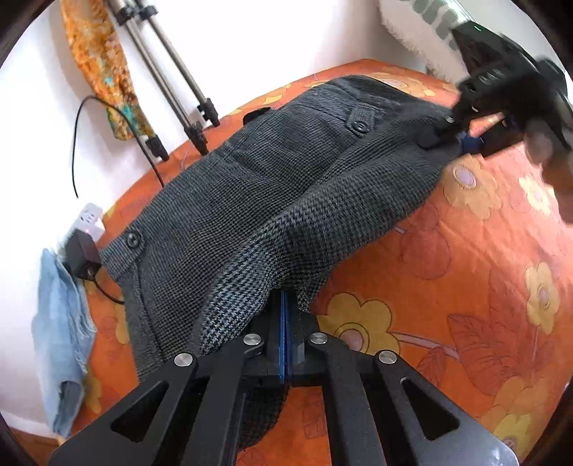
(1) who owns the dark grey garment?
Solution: Can't tell who owns it from a photo.
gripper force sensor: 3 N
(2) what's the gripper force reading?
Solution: 3 N
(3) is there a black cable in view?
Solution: yes, on the left
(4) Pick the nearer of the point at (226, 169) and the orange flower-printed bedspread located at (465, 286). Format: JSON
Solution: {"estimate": "orange flower-printed bedspread located at (465, 286)"}
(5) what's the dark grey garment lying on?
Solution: It's lying on an orange flower-printed cloth.
